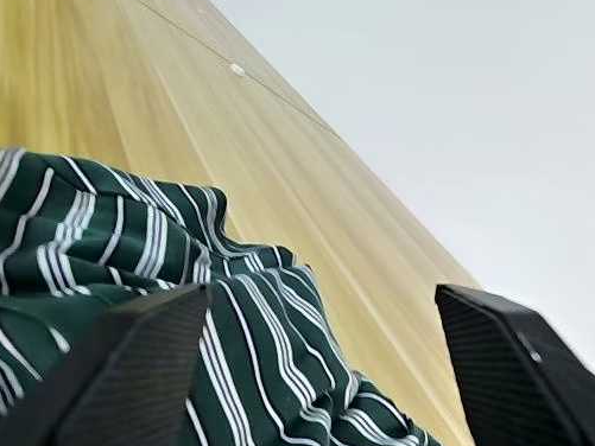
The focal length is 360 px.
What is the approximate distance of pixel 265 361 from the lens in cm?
16.5

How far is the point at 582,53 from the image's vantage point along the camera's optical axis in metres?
0.60

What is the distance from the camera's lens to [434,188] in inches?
28.04

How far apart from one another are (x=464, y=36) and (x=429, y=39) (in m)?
0.06

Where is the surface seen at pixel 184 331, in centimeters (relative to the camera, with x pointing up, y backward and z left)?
(-2.6, -8.4, 2.7)

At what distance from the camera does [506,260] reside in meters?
0.64

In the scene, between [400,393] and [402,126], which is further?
[402,126]

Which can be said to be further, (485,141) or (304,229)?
(485,141)

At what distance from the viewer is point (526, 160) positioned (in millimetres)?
644

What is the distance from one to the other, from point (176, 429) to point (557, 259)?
68.2 cm

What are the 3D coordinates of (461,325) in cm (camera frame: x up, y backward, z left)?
(-2.4, -8.3, -3.9)

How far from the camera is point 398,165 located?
29.09 inches

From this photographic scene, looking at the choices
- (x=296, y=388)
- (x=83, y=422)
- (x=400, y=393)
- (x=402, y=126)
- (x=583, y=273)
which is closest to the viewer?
(x=83, y=422)

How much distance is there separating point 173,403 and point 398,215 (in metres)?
0.67

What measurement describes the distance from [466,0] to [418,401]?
674mm

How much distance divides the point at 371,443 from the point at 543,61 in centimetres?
68.5

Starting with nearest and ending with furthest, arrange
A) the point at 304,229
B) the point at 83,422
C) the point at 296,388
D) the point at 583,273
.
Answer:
the point at 83,422 < the point at 296,388 < the point at 304,229 < the point at 583,273

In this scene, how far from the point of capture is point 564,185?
605mm

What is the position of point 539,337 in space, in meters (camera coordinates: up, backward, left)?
(-0.021, -0.063, -0.043)

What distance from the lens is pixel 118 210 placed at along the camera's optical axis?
170 millimetres

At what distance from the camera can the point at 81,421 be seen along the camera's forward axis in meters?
0.05
